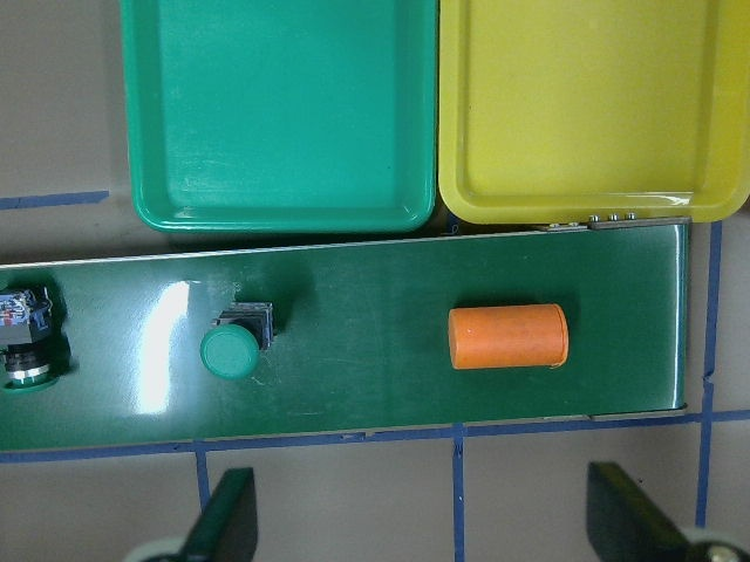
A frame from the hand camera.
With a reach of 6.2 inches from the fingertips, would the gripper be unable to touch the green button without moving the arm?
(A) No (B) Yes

(B) Yes

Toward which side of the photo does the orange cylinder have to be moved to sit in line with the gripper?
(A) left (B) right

(A) left

